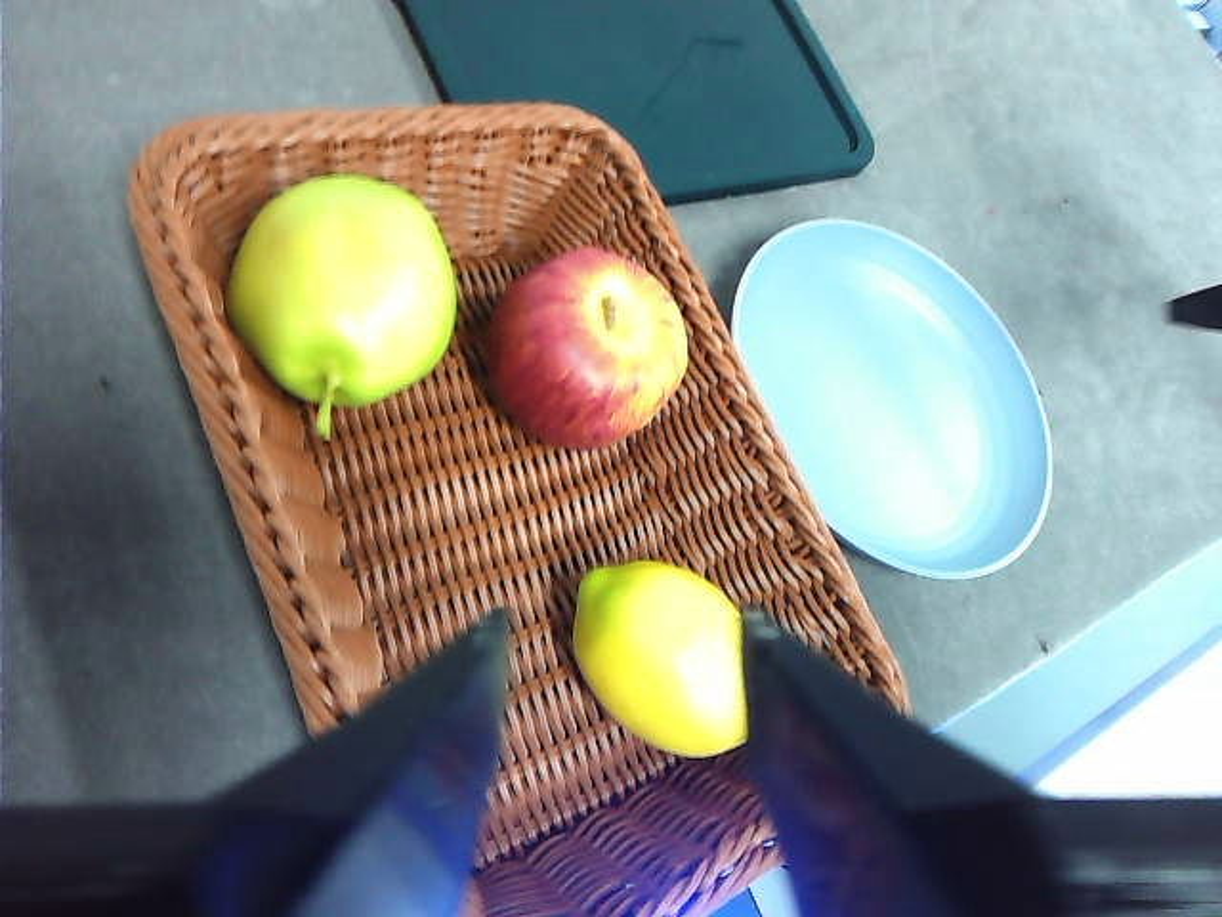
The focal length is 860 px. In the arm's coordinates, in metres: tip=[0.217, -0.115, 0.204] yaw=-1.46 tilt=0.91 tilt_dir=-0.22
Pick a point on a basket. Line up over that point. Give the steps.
Basket: pixel (287, 516)
Going straight down, the gripper lands at: (398, 792)
Offset right in the picture ≈ -0.051 m
Offset up in the picture ≈ 0.066 m
Picture right, in the arm's axes = (cos(yaw), sin(yaw)) = (cos(-1.46), sin(-1.46)) = (0.111, -0.994)
Picture up, in the arm's axes = (-sin(yaw), cos(yaw)) = (0.994, 0.111)
Move = offset right × picture right + offset up × picture up = -0.051 × (0.111, -0.994) + 0.066 × (0.994, 0.111) = (0.060, 0.058) m
Goal = tip + move = (0.217, -0.115) + (0.060, 0.058) = (0.277, -0.057) m
Length of the move = √(0.060² + 0.058²) = 0.083 m
Already lined up (within 0.02 m)? 0.083 ≥ 0.02, so no
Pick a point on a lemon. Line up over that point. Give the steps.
Lemon: pixel (659, 656)
Going straight down, the gripper lands at: (398, 792)
Offset right in the picture ≈ 0.069 m
Offset up in the picture ≈ 0.037 m
Picture right, in the arm's axes = (cos(yaw), sin(yaw)) = (cos(-1.46), sin(-1.46)) = (0.111, -0.994)
Picture up, in the arm's axes = (-sin(yaw), cos(yaw)) = (0.994, 0.111)
Move = offset right × picture right + offset up × picture up = 0.069 × (0.111, -0.994) + 0.037 × (0.994, 0.111) = (0.044, -0.064) m
Goal = tip + move = (0.217, -0.115) + (0.044, -0.064) = (0.261, -0.179) m
Length of the move = √(0.044² + (-0.064)²) = 0.078 m
Already lined up (within 0.02 m)? 0.078 ≥ 0.02, so no
